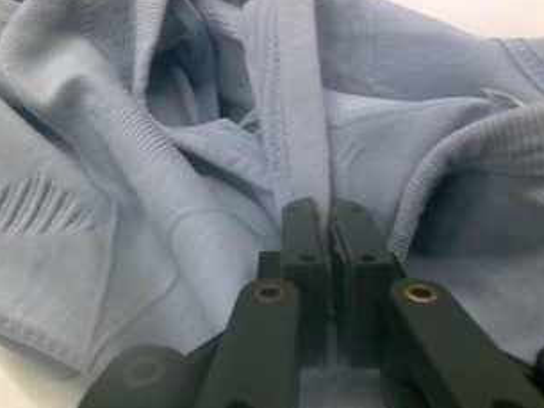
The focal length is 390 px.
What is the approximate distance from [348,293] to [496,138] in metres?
0.050

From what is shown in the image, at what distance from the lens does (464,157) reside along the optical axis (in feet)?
0.306

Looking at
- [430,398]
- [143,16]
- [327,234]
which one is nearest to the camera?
[430,398]

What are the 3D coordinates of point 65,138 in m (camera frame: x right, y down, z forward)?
(-0.078, -0.025, 0.149)

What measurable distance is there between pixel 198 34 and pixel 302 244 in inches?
5.63

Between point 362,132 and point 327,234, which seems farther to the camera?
point 362,132

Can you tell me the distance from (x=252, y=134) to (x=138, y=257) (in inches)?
2.38

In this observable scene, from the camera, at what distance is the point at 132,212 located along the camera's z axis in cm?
14.1

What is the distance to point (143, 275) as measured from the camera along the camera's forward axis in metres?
0.133

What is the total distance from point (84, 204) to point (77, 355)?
0.048 meters

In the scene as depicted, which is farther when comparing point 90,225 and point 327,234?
point 90,225

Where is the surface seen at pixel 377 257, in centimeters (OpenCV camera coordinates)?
(2.1, 1.1, 7.7)

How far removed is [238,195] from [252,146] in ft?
0.062

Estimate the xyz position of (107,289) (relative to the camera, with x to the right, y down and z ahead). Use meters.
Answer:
(-0.053, 0.028, 0.128)

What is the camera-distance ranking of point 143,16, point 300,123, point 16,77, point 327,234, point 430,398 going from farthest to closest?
point 143,16 > point 16,77 > point 300,123 > point 327,234 > point 430,398

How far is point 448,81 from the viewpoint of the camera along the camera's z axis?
5.54 inches

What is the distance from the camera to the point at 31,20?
0.522 ft

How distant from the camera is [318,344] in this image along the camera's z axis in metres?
0.079

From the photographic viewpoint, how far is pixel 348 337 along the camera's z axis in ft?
0.263

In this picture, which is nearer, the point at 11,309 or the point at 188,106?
the point at 11,309

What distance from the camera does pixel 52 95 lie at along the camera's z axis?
5.54 inches

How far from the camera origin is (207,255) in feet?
0.364
